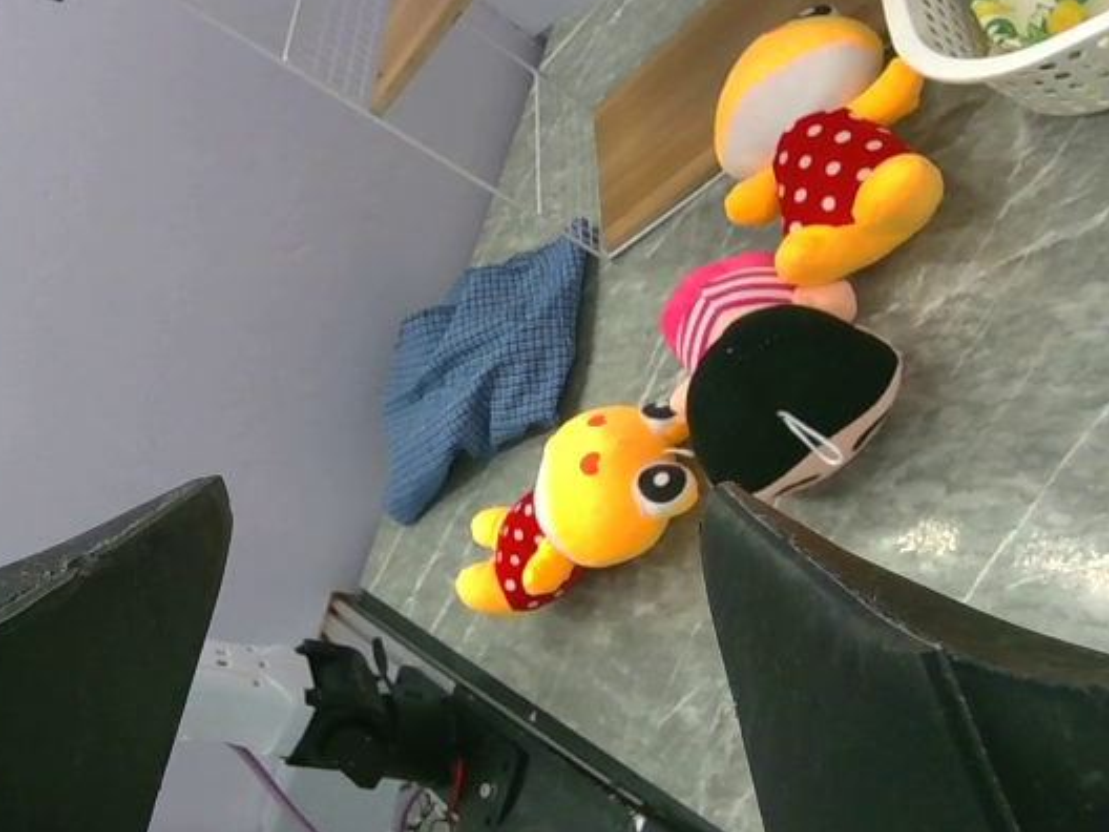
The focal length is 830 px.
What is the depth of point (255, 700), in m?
0.566
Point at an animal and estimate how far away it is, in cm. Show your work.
Pixel: (605, 496)
Edges: (537, 476), (622, 560)
Size in pixels = √((622 − 537)² + (560 − 476)²) = 120 px
Physical size ≈ 7.8 cm
Depth = focal length × physical size / size in pixels = 830 × 7.8 / 120 = 54.0 cm
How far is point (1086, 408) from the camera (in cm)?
37.8
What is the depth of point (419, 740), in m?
0.635
